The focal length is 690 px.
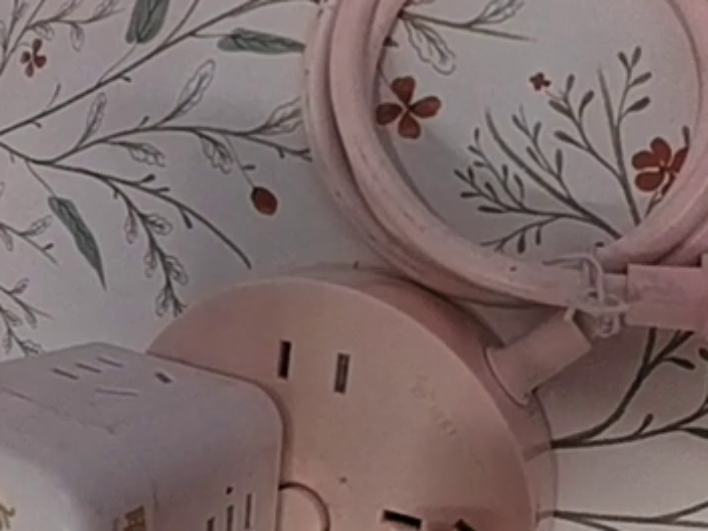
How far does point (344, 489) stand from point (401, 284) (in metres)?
0.043

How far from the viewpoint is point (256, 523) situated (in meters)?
0.125

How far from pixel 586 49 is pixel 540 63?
11 mm

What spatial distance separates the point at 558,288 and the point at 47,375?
0.310 ft

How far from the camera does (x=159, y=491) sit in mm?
95

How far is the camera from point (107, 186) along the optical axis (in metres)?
0.189

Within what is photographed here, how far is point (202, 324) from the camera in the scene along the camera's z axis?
14.2 cm

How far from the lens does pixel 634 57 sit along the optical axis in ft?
0.440

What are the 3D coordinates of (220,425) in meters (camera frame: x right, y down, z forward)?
(-0.023, 0.027, 0.115)

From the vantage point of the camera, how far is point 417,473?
12.6 cm

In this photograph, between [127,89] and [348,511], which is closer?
[348,511]

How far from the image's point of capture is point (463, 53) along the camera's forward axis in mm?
148

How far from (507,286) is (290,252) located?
61mm

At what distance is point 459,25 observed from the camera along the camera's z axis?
0.149 meters

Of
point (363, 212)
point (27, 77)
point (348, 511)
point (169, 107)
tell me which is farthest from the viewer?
point (27, 77)

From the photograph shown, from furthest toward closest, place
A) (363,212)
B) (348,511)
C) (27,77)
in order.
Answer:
(27,77), (363,212), (348,511)

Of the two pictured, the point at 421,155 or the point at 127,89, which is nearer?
the point at 421,155

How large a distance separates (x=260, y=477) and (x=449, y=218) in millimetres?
69

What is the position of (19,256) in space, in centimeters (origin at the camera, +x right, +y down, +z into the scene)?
(-10.8, -0.5, 20.5)

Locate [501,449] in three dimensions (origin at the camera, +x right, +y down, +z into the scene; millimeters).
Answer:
(27, 33, 120)

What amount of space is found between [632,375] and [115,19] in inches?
6.65

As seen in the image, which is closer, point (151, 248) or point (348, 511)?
point (348, 511)

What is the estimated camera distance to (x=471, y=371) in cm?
12.2
